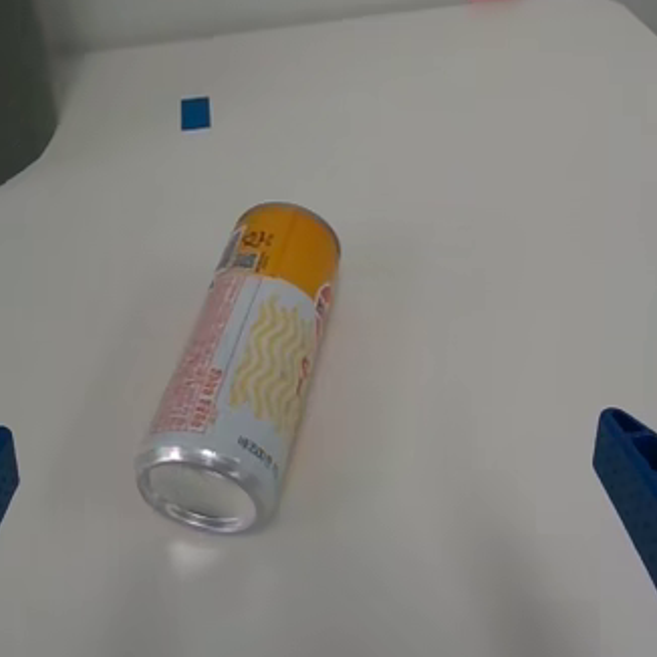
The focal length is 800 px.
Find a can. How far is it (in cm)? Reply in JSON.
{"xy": [228, 424], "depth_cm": 27.3}
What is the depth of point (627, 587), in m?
0.27
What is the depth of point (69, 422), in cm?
33.6
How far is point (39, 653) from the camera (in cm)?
26.4
